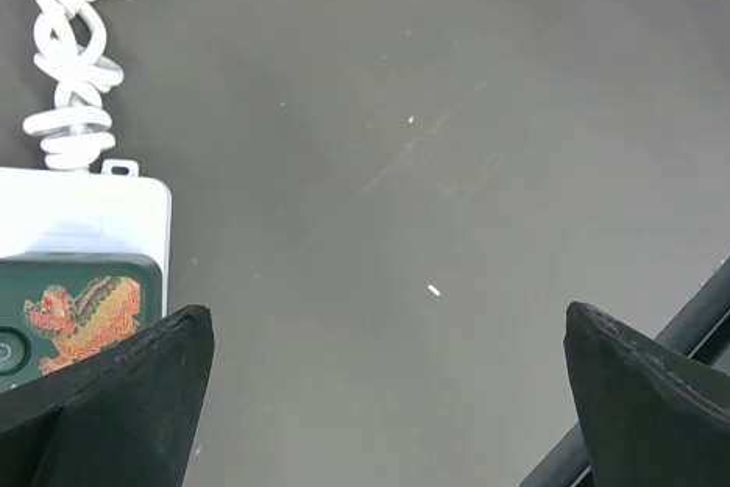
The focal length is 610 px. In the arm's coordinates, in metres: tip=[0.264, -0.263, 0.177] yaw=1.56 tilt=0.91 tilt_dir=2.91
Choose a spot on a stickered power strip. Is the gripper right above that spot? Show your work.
Stickered power strip: pixel (63, 217)
Spot straight below the gripper: (304, 284)
Gap right in the image ≈ -0.102 m
Gap up in the image ≈ 0.031 m
Image right, in the arm's axes = (cos(yaw), sin(yaw)) = (cos(1.56), sin(1.56)) = (0.011, 1.000)
Image up, in the arm's axes = (-sin(yaw), cos(yaw)) = (-1.000, 0.011)
Move = gap right × image right + gap up × image up = -0.102 × (0.011, 1.000) + 0.031 × (-1.000, 0.011) = (-0.032, -0.102) m
New position = tip + move = (0.264, -0.263) + (-0.032, -0.102) = (0.232, -0.365) m
Length of the move = √((-0.032)² + (-0.102)²) = 0.107 m
Lined up (within 0.02 m)? 0.107 ≥ 0.02, so no
